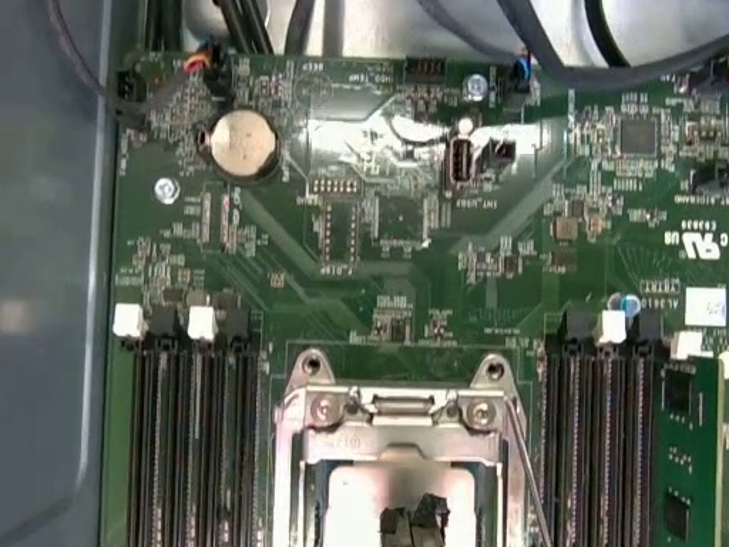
> How much distance lies between the cpu at <349, 493> and the green memory stick at <685, 496>, point to point?
94 mm
> Can you tell how far the thin lever at <536, 496> is from the camera?
160 mm
> Range to the cpu at <349, 493>?
162 mm
> Is it the case that the green memory stick at <685, 496> lies farther from the camera than the spot at pixel <192, 12>?
No
